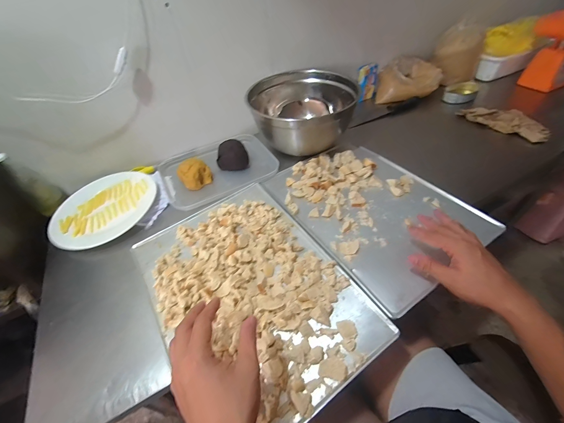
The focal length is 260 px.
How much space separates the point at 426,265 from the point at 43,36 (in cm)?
88.7

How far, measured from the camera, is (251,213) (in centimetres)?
59.2

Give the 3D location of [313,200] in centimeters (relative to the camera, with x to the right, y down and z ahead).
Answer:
(7.7, -2.6, 62.4)

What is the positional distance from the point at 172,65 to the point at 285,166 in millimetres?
391

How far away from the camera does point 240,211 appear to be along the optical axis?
1.952 feet

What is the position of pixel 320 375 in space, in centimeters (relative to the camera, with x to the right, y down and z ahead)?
(5.8, 24.3, 38.0)

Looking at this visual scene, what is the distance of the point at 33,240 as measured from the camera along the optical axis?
58.8cm

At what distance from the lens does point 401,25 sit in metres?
1.31

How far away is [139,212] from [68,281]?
0.20m

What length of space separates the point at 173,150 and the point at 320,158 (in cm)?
44.8

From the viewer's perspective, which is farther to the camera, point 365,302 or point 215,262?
point 215,262

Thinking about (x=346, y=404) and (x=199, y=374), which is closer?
(x=199, y=374)

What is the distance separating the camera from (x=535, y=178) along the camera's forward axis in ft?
3.90

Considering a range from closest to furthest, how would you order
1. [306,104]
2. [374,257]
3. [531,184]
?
[374,257]
[306,104]
[531,184]

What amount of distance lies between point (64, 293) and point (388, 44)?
5.797 feet

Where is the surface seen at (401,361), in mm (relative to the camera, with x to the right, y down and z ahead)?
(260, 326, 558)

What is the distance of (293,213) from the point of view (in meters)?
0.59

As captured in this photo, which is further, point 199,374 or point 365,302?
point 365,302

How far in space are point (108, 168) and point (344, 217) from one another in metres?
0.69

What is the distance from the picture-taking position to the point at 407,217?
0.55 meters

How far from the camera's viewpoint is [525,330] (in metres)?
0.34

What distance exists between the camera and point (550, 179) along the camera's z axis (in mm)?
1164

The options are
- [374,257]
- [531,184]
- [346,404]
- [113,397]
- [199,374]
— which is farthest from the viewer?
[531,184]
